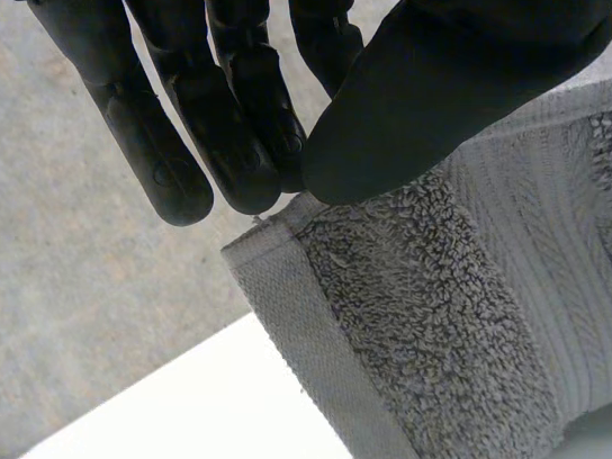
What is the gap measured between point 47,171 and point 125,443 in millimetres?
345

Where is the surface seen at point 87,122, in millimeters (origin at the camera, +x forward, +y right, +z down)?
(569, -287, -141)

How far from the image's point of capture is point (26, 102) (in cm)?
54.7

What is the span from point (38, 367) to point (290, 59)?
54.6 centimetres

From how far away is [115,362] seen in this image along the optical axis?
1.963 ft

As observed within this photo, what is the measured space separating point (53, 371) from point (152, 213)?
0.799ft

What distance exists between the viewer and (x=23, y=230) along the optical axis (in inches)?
21.87

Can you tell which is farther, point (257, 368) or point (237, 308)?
point (237, 308)

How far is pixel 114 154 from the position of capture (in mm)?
581

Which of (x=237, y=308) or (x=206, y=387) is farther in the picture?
(x=237, y=308)

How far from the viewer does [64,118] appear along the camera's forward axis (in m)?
0.561

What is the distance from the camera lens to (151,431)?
47.1cm

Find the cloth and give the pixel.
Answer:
[468, 326]

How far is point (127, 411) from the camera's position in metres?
0.537

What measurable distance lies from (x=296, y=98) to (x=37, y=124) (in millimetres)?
348

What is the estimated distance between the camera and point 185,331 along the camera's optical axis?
623 millimetres

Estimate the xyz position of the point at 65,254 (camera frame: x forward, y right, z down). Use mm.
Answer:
(572, -314, 33)
